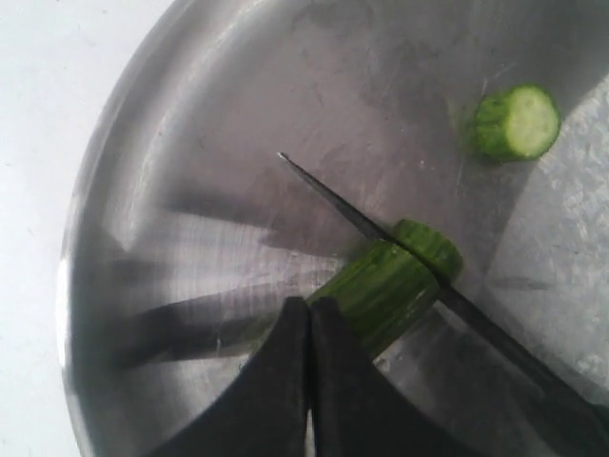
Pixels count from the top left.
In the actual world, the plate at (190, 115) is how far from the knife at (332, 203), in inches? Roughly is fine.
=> approx 2 inches
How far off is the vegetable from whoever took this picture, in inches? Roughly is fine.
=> Maybe 5 inches.
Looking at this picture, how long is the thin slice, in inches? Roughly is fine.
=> I'd put the thin slice at 1 inch.
